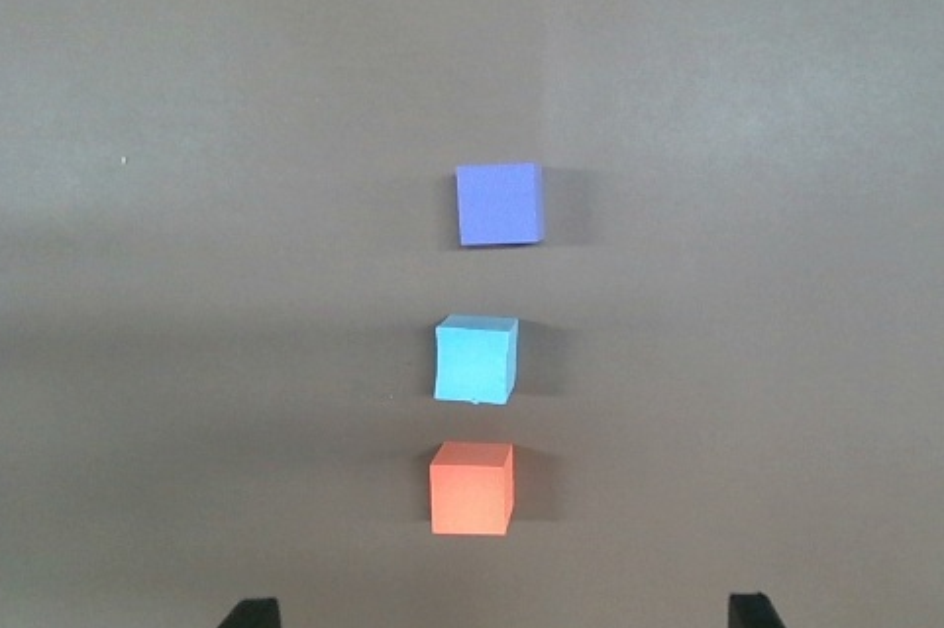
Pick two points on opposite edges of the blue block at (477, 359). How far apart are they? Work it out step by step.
Real size ≈ 6.1 cm
Opposite edges: (438, 357), (515, 361)
Size in pixels = √((515 − 438)² + (361 − 357)²) = 77 px
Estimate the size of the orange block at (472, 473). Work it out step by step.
Real size ≈ 7.8 cm
Opposite edges: (472, 442), (472, 532)
Size in pixels = 532 − 442 = 90 px
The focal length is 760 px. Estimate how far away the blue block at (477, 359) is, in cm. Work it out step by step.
Distance = focal length × real size ÷ size in pixels = 760 × 6.1 ÷ 77 = 60.2 cm
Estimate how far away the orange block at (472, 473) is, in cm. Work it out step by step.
Distance = focal length × real size ÷ size in pixels = 760 × 7.8 ÷ 90 = 65.9 cm
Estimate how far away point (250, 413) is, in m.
0.69
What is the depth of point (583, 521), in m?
0.68
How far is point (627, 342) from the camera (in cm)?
65.0
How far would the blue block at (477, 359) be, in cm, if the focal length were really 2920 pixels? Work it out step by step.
Distance = focal length × real size ÷ size in pixels = 2920 × 6.1 ÷ 77 = 231.3 cm
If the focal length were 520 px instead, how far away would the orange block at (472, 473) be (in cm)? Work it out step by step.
Distance = focal length × real size ÷ size in pixels = 520 × 7.8 ÷ 90 = 45.1 cm
